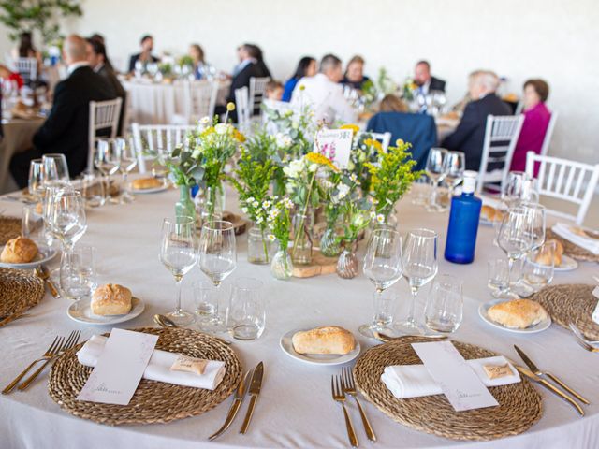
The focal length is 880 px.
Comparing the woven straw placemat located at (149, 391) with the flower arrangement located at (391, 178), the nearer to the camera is the woven straw placemat.
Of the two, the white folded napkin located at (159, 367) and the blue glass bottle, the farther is the blue glass bottle.
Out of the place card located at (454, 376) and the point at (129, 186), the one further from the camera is the point at (129, 186).
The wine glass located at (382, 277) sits 6.0 ft from the camera.
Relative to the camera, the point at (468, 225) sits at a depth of 7.4 ft.
